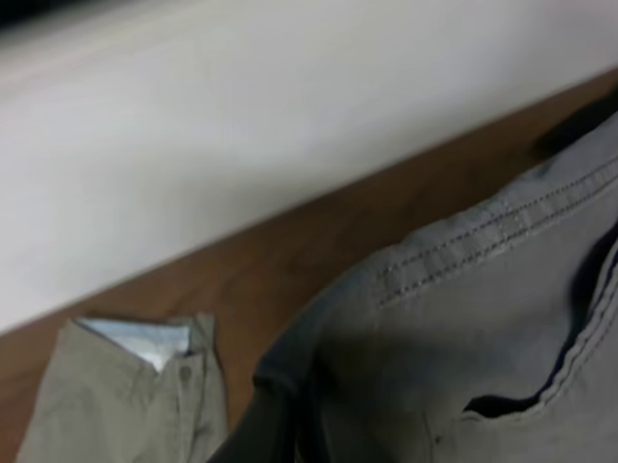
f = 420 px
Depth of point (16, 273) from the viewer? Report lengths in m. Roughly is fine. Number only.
0.57
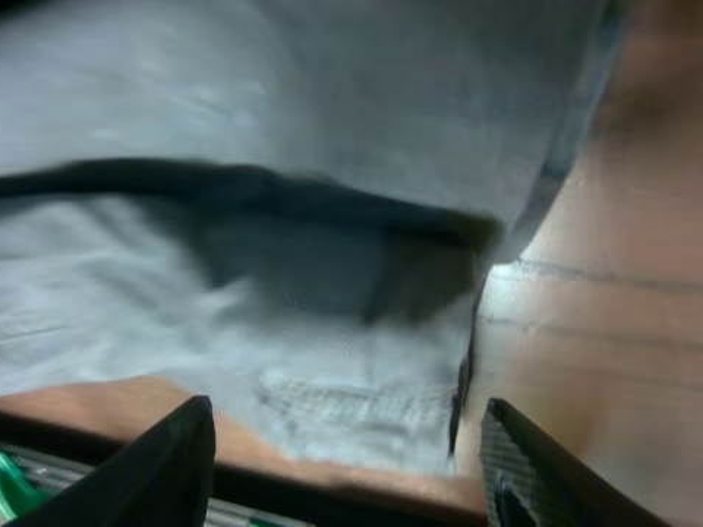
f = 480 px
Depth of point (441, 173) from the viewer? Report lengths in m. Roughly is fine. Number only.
0.13
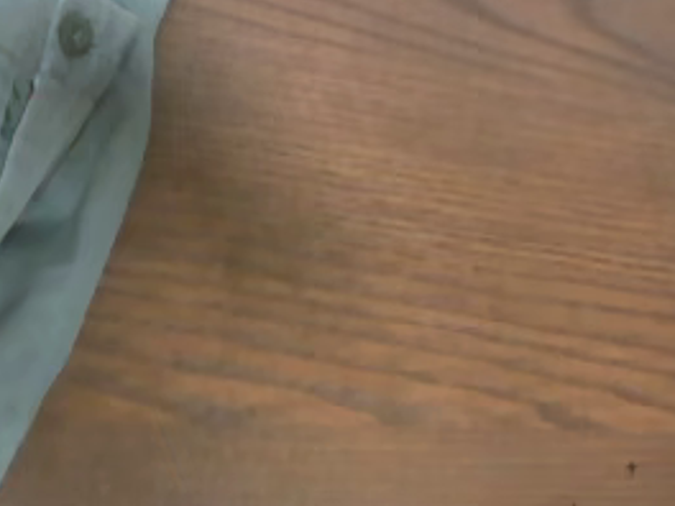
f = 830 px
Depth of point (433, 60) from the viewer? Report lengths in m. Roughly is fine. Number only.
0.44
